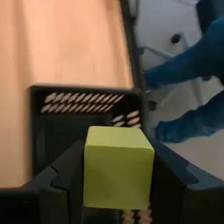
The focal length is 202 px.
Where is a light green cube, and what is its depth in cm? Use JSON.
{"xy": [118, 163], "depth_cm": 8.6}
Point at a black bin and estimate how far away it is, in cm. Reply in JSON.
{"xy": [78, 115], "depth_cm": 22.7}
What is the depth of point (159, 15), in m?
1.492
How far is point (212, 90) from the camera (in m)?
1.463
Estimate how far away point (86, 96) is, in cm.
18.9
